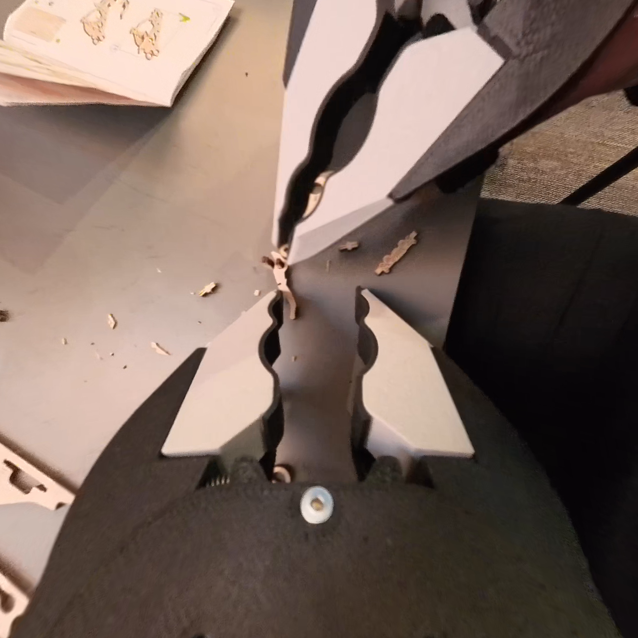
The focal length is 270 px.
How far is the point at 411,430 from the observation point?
6.6 centimetres

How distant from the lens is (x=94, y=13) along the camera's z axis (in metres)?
0.20

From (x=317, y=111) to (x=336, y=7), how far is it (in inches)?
1.05

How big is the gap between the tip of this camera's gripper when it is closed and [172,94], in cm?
16.7

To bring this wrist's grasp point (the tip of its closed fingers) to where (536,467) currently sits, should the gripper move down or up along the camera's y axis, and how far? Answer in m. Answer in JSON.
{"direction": "down", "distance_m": 0.048}

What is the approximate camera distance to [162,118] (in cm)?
18.4

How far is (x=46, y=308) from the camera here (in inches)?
6.70

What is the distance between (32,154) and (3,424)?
0.18 meters

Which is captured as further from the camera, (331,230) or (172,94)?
(172,94)

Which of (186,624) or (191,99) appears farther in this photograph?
(191,99)

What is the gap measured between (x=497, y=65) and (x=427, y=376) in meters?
0.08

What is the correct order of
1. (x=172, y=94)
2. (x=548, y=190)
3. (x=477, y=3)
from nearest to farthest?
(x=477, y=3) < (x=172, y=94) < (x=548, y=190)

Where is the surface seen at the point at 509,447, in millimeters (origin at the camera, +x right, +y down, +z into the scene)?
(44, 30, 62)

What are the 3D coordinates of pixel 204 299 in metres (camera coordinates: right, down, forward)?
(-0.069, -0.012, 0.162)

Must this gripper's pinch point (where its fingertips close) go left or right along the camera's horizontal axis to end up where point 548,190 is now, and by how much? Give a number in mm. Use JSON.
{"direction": "right", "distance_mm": 713}

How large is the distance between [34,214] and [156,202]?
8.8cm

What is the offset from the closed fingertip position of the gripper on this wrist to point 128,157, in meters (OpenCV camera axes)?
(-0.129, -0.094, 0.030)

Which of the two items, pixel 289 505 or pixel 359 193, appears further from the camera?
pixel 359 193

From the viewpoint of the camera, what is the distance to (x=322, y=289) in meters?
0.16

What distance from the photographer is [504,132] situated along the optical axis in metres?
0.07

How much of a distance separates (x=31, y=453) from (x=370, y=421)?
8.21 inches

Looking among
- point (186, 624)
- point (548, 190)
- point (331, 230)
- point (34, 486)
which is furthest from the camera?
point (548, 190)

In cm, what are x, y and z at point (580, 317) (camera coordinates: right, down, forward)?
(15.6, -0.1, 16.0)

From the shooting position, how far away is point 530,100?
6.6 cm

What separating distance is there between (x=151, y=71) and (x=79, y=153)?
75mm

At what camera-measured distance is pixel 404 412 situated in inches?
2.78

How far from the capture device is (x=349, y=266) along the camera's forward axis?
157 millimetres
